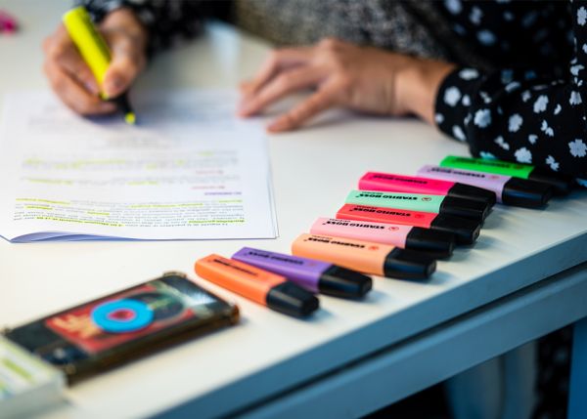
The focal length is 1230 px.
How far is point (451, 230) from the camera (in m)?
0.826
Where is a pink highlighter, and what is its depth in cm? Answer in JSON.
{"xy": [388, 234], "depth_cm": 82.0}
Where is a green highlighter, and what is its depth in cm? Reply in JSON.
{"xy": [422, 203], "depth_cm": 86.8}
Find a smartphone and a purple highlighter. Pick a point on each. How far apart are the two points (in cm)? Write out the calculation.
Smartphone: at (124, 325), depth ≈ 72.1 cm
Purple highlighter: at (309, 272), depth ≈ 77.1 cm
Gap across the image ≈ 11.3 cm
Depth gap = 77.1 - 72.1 = 5.0 cm
Total distance = √(gap across the image² + depth gap²) = √(11.3² + 5.0²) = 12.4 cm
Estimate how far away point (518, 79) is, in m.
1.000
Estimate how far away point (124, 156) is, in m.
1.007
